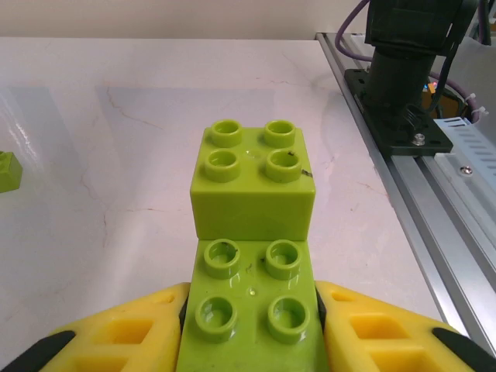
> How much farther forward along the approach axis is the loose lime-green brick located at (x=6, y=173) than the fingertips?
[A] 157 millimeters
[B] 712 millimeters
[C] 334 millimeters
[D] 1514 millimeters
A
> Please give the horizontal and the vertical move that line up the jaws with the lime-green oblong lego brick located at (x=251, y=298).
Left 1 millimeter, up 16 millimeters
> how far r the fingers from the lime-green square brick located at (x=251, y=182)
[A] 22 millimeters
[B] 130 millimeters
[C] 39 millimeters
[D] 72 millimeters
C
> quick check: the loose lime-green brick located at (x=6, y=173) left or right of the tool tip
[A] left
[B] right
A
